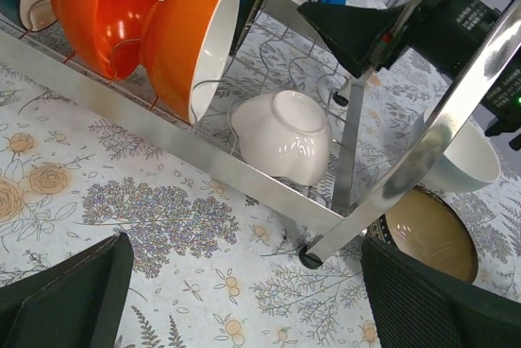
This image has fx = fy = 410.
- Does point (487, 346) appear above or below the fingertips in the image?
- Point (487, 346) appears below the fingertips in the image.
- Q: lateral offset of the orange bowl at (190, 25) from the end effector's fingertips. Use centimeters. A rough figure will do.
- Left by 4 centimeters.
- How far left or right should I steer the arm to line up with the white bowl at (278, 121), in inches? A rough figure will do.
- Right by 1 inch.
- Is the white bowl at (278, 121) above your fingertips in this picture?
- Yes.
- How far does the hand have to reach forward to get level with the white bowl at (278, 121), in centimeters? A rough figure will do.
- Approximately 17 centimeters.
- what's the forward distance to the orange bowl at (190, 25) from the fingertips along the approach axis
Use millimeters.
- Approximately 186 millimeters.
